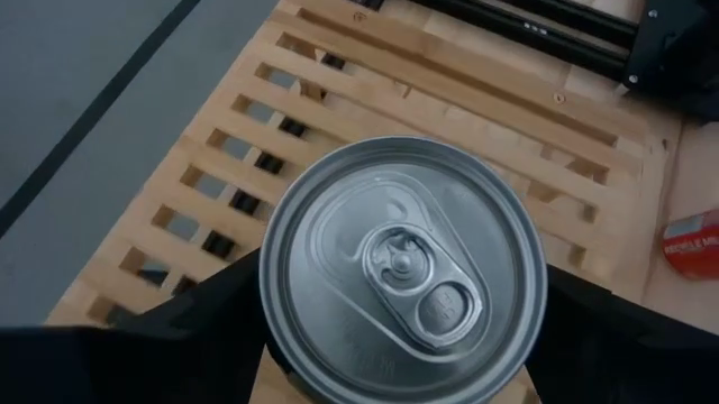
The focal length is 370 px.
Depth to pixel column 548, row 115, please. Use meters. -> The depth is 0.228 metres.
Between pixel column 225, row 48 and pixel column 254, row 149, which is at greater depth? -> Pixel column 225, row 48 is more distant.
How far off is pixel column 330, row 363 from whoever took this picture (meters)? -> That's 0.065 metres.
